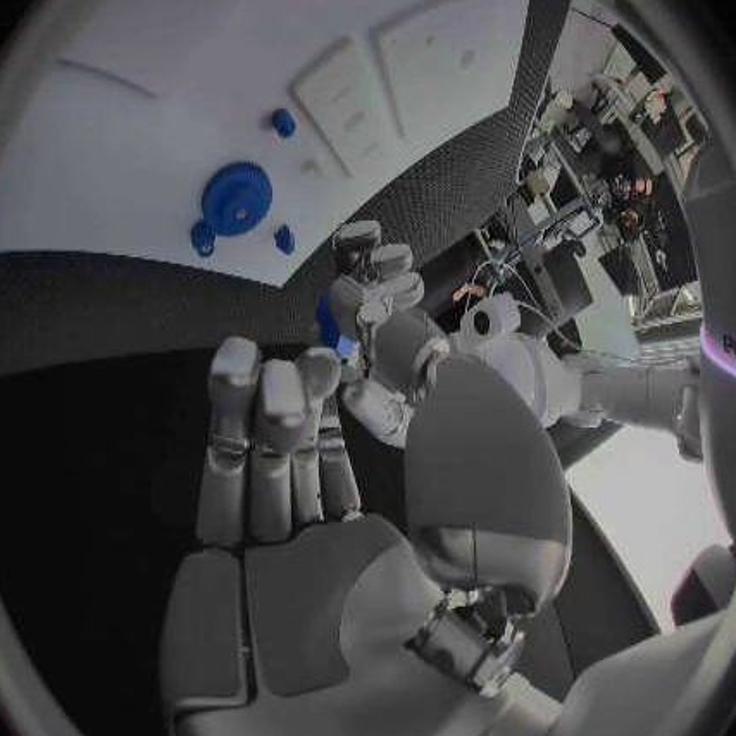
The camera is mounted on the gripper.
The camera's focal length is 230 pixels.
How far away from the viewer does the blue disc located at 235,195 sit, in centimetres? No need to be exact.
Looks like 14 cm.

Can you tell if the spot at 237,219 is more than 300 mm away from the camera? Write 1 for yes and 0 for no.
0

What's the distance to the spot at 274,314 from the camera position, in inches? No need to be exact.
That's 16 in.

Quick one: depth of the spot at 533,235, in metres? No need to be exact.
Close to 0.89 m.

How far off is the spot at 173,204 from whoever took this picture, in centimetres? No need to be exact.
About 12 cm from the camera.

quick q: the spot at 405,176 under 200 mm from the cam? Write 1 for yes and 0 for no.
0

